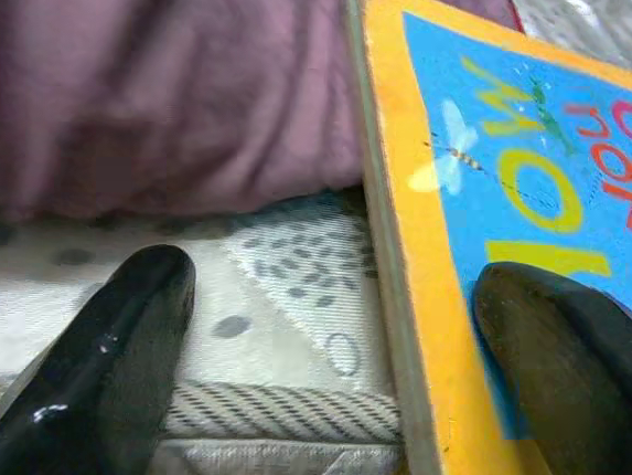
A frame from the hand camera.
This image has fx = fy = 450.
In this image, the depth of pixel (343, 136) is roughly 0.114 metres.
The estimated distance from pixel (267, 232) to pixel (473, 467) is 0.073 metres.
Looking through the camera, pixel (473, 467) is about 0.082 metres away.
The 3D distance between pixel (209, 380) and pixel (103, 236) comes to 0.043 metres.
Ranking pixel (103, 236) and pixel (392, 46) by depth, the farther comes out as pixel (392, 46).
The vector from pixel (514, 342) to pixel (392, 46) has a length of 0.095 metres.
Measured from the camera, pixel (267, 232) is 0.122 metres away.
